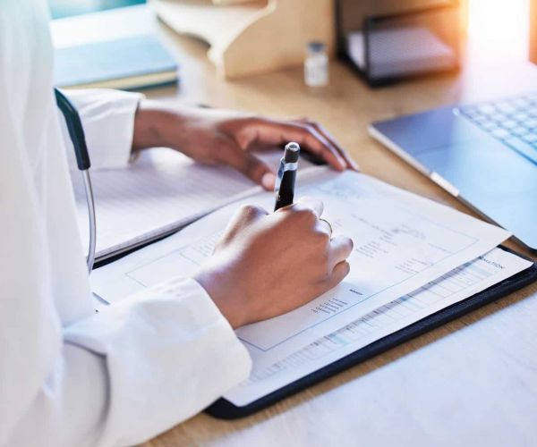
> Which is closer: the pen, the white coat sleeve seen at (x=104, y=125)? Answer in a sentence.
The pen sits closer.
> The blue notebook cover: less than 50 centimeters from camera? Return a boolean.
False
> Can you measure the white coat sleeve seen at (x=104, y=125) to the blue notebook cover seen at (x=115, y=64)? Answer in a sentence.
I'd say 20.5 centimeters.
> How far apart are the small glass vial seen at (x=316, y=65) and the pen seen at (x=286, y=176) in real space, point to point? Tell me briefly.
Roughly 37.0 centimeters.
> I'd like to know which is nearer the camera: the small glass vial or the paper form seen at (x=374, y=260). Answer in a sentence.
Pretty sure it's the paper form.
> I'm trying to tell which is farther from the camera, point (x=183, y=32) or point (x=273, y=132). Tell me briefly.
Probably point (x=183, y=32).
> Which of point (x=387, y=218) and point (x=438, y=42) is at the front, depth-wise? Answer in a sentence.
Point (x=387, y=218) is nearer.
